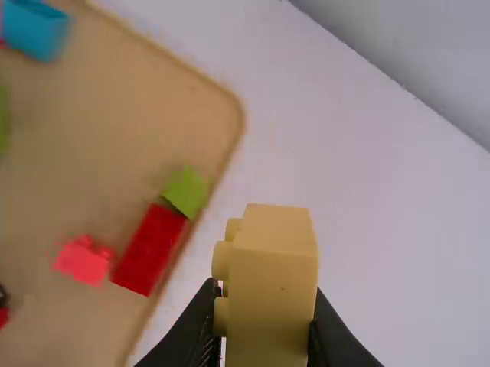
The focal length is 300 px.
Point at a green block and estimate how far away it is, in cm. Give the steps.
Position in the image: (186, 190)
Edge pixels: (171, 176), (205, 205)
Span in pixels = sqrt((205 - 171)^2 + (205 - 176)^2) = 45 px
Physical span ≈ 3.3 cm
Distance from the camera = focal length * physical span / span in pixels = 300 * 3.3 / 45 = 22.0 cm
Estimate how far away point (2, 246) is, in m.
0.211
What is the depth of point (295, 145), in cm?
29.6
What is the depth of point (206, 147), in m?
0.266
